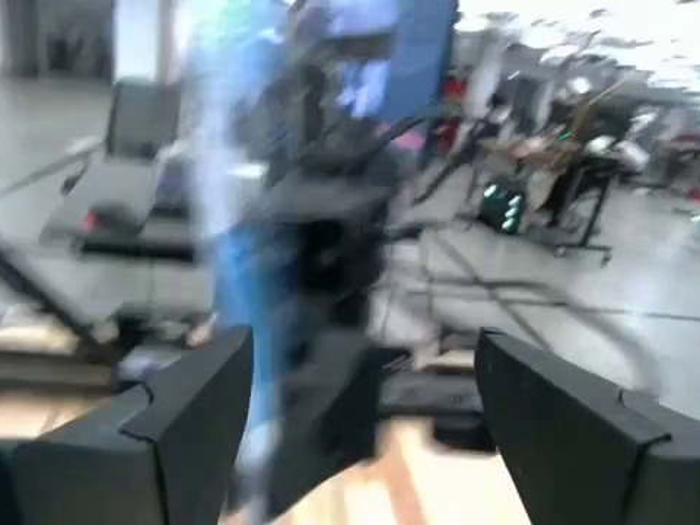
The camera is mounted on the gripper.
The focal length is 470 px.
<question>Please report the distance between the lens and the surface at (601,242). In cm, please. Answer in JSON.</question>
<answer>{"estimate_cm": 508}</answer>
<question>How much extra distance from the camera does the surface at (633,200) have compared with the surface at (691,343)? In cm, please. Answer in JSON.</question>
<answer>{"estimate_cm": 277}</answer>
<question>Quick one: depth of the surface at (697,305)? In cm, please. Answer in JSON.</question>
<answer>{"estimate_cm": 400}</answer>
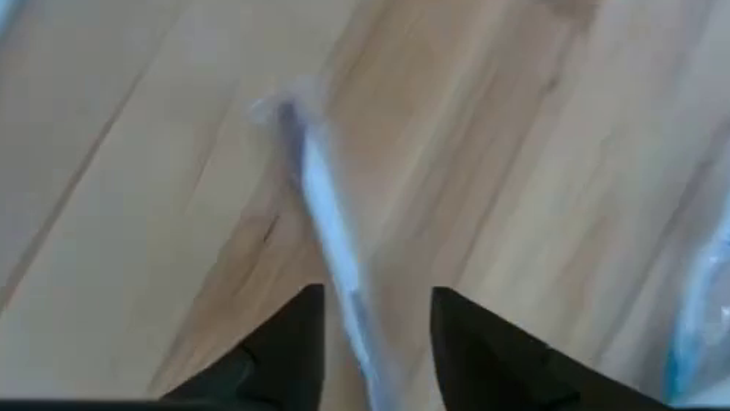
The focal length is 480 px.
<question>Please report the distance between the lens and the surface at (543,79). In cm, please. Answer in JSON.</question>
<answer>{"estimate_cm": 18}</answer>
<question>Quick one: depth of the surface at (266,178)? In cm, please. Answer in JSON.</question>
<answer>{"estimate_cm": 14}</answer>
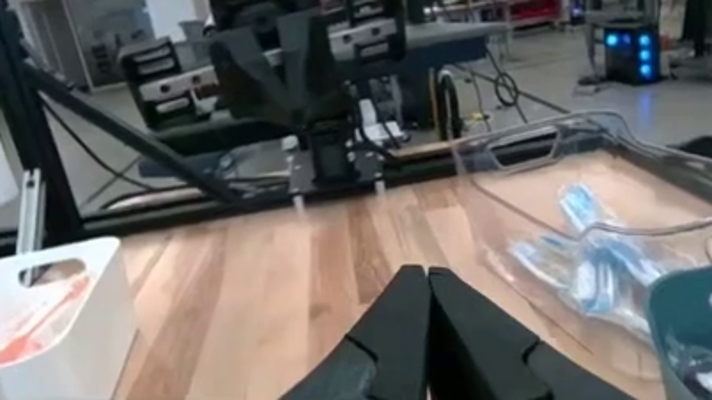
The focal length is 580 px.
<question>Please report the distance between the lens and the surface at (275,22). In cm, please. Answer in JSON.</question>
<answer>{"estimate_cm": 36}</answer>
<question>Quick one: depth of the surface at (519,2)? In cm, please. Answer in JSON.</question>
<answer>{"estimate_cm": 505}</answer>
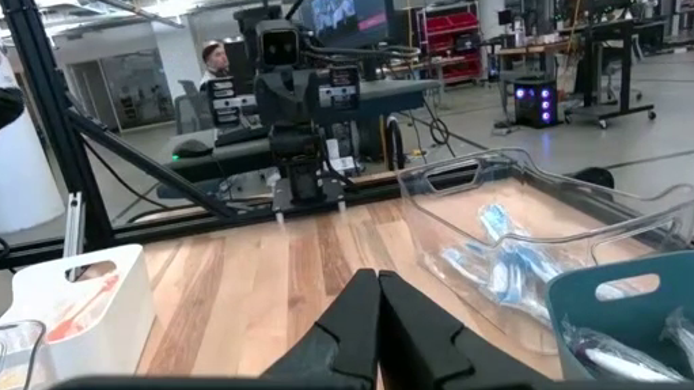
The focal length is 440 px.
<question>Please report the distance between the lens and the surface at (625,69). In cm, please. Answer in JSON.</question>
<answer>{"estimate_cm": 432}</answer>
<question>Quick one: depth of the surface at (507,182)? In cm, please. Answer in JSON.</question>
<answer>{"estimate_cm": 76}</answer>
